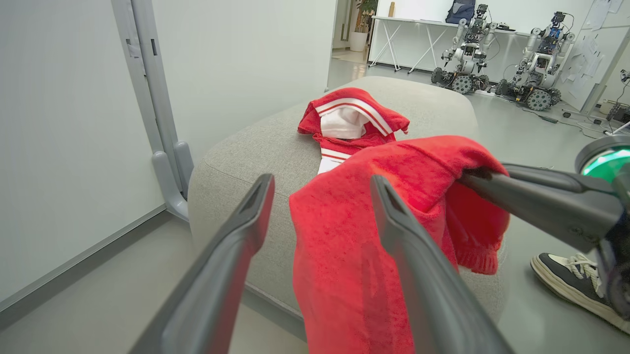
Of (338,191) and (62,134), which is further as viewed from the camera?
(62,134)

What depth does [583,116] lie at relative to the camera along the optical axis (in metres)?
2.190

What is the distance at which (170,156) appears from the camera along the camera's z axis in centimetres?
64.9

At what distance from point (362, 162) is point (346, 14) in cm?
534.0

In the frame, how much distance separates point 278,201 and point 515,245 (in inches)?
32.77

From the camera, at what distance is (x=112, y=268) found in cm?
57.1

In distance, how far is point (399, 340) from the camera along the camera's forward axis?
0.119 metres

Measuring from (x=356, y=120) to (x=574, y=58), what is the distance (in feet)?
11.030

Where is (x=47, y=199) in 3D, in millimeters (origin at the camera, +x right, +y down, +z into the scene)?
(-510, 57, 433)

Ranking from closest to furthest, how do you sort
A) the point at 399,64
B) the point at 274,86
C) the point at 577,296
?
the point at 577,296 → the point at 274,86 → the point at 399,64

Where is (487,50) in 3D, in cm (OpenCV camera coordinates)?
(214.8, -149.3, 294.1)

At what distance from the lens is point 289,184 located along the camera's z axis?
37.3 centimetres

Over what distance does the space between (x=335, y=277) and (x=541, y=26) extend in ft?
12.956

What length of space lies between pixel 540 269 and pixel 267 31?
1.107 meters

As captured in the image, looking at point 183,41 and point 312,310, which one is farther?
point 183,41

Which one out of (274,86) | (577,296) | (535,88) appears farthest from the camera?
(535,88)

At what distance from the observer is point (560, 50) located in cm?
220.5

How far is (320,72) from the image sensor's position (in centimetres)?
126.0

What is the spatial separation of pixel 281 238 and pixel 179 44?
1.773ft

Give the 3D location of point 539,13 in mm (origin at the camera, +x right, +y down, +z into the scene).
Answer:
(2541, -1775, 2579)

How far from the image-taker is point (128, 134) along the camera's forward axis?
53.7 cm

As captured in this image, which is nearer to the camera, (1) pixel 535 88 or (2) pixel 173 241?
(2) pixel 173 241

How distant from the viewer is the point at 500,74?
9.826 ft
